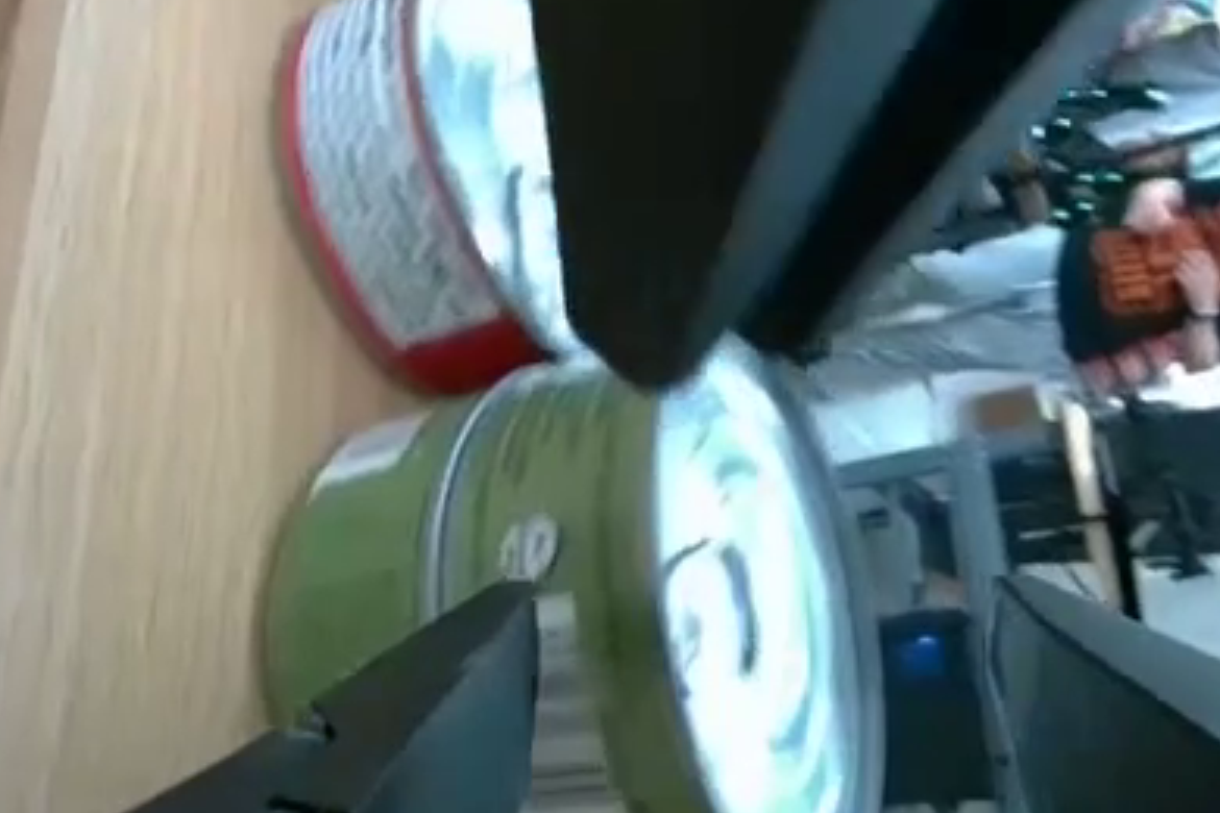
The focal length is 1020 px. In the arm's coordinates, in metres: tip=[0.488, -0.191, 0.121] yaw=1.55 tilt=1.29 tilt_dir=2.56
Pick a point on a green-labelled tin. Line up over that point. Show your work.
Green-labelled tin: pixel (567, 636)
Going straight down, the gripper lands at: (643, 653)
Offset right in the image ≈ -0.002 m
Offset up in the image ≈ 0.003 m
Image right, in the arm's axes = (cos(yaw), sin(yaw)) = (cos(1.55), sin(1.55)) = (0.021, 1.000)
Image up, in the arm's axes = (-sin(yaw), cos(yaw)) = (-1.000, 0.021)
Move = offset right × image right + offset up × image up = -0.002 × (0.021, 1.000) + 0.003 × (-1.000, 0.021) = (-0.003, -0.002) m
Goal = tip + move = (0.488, -0.191) + (-0.003, -0.002) = (0.485, -0.193) m
Distance to move = √((-0.003)² + (-0.002)²) = 0.004 m
Lined up already (within 0.02 m)? 0.004 < 0.02, so yes
